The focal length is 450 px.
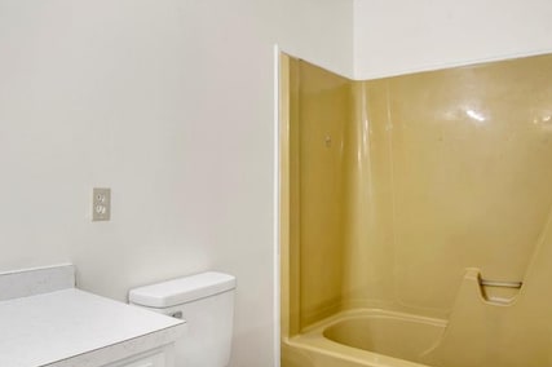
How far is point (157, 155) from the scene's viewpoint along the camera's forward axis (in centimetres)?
180

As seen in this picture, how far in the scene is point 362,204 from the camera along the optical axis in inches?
116

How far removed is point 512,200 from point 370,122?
0.97 m

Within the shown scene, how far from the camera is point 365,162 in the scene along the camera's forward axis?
2970mm

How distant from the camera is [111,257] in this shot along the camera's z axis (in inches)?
64.5

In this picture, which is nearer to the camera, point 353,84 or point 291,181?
point 291,181

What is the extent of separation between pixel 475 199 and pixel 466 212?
0.09 meters

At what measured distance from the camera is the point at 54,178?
1478mm

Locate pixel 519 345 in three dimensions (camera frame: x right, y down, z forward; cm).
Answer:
(125, 84, 232)

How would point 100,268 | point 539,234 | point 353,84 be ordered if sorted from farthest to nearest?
point 353,84, point 539,234, point 100,268

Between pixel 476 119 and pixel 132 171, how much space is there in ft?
6.39

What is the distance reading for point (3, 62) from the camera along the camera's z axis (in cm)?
136

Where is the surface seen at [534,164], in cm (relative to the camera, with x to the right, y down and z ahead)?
(140, -10, 245)

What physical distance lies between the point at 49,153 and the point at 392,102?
208 centimetres

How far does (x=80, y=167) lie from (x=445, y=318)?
216cm

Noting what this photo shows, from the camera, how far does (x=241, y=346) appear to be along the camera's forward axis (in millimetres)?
2188

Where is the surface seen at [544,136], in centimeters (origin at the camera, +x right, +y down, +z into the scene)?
(144, -25, 243)

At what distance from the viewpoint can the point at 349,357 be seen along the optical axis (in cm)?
216

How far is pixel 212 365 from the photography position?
1.81 m

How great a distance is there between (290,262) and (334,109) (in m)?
1.01

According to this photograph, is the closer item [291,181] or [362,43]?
[291,181]

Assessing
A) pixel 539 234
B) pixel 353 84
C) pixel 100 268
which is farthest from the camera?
pixel 353 84

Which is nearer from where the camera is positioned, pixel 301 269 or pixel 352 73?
pixel 301 269
